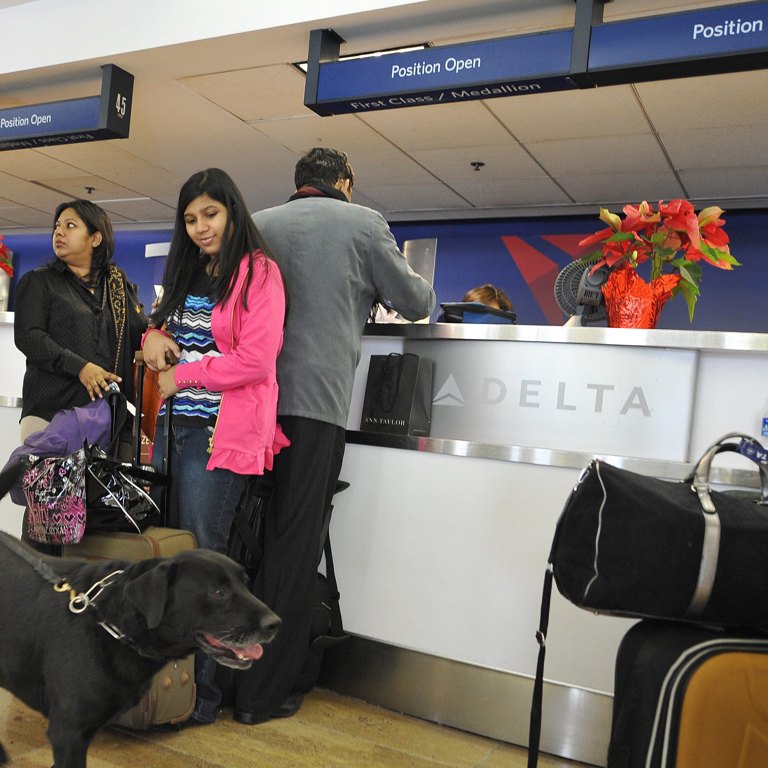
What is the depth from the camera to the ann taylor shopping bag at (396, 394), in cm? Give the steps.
Edges: (395, 353), (395, 434)
Physical size across the view: about 27.3 cm
Apparent size = 434 - 353 = 81 px
Focal length: about 900 px
Depth = focal length * physical size / apparent size = 900 * 27.3 / 81 = 303.3 cm
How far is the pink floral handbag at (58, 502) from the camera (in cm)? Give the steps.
Edges: (53, 457), (54, 544)
Physical size across the view: about 24.3 cm
Apparent size = sqrt((54 - 53)^2 + (544 - 457)^2) = 87 px
Depth = focal length * physical size / apparent size = 900 * 24.3 / 87 = 251.4 cm
